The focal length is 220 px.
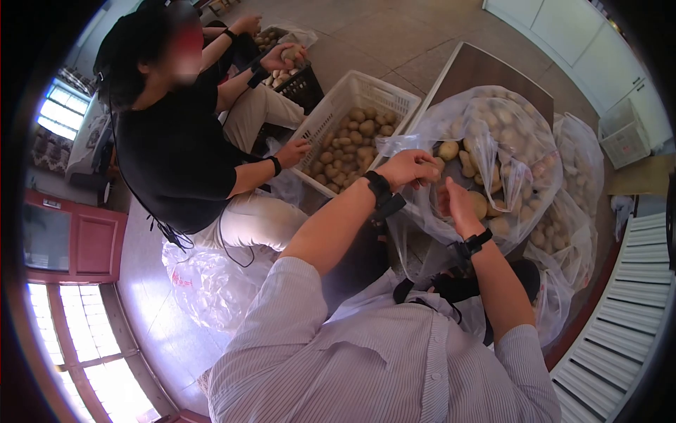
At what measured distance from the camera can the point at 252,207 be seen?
0.49 metres

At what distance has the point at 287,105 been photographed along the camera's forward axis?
0.74m

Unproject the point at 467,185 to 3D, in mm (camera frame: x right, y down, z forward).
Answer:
(363, -116, 617)

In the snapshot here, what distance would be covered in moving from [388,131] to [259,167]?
0.57 m

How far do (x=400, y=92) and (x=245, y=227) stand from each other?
69.2 centimetres

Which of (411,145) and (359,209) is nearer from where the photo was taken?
(359,209)

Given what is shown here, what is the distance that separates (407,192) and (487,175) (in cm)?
24.4

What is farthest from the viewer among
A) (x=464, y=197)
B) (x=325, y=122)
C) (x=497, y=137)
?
(x=325, y=122)

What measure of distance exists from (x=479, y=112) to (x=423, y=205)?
1.206 feet

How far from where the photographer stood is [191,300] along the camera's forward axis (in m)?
0.74

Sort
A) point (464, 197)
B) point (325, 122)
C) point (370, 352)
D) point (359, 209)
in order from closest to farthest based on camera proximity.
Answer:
point (370, 352), point (359, 209), point (464, 197), point (325, 122)

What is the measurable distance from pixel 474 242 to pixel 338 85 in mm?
725

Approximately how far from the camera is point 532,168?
522mm

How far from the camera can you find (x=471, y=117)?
1.619ft

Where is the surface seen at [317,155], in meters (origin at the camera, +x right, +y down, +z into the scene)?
(-0.160, -0.288, 0.906)

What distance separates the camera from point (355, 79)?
73.8cm

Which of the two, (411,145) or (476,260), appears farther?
(411,145)

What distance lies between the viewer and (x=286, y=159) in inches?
25.74

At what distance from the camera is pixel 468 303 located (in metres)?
0.47

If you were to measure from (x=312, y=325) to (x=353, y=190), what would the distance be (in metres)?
0.24

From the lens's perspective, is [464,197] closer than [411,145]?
Yes

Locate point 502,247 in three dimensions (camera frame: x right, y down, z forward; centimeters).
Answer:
(45.6, 8.0, 54.7)

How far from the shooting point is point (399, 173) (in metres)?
0.41
